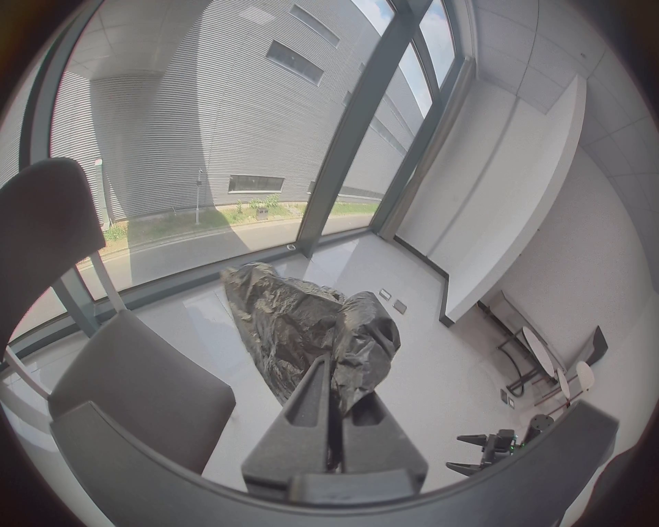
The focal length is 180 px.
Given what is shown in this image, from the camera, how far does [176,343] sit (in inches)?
23.82

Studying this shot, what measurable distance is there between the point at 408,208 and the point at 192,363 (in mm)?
2653

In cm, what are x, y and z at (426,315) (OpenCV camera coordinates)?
(92.3, 47.4, 151.6)

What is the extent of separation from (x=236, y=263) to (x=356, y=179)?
1229 mm

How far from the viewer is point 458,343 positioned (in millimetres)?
1350

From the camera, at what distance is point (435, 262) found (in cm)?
248.6

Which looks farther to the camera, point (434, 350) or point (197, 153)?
point (434, 350)

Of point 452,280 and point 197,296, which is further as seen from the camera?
point 452,280

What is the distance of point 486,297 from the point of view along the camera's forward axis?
6.824 ft

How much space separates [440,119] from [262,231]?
2446 millimetres

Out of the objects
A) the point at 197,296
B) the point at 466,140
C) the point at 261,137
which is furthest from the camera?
the point at 466,140

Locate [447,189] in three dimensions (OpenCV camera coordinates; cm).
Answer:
(165.1, -104.2, 207.6)

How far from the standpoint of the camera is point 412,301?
1.598 m

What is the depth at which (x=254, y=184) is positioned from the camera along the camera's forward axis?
2.861 ft

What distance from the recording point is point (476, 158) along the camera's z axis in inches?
67.11

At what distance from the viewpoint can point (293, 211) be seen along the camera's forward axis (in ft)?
4.139

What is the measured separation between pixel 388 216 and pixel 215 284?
228.3 cm

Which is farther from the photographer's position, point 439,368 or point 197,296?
point 439,368

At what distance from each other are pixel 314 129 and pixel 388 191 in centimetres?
168.4

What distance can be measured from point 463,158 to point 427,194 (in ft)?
2.398

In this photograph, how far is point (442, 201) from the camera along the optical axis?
2.166 metres

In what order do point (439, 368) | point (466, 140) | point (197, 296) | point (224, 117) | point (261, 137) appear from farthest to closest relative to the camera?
point (466, 140) → point (439, 368) → point (197, 296) → point (261, 137) → point (224, 117)

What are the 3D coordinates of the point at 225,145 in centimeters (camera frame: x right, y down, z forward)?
(-45.6, -52.7, 62.3)
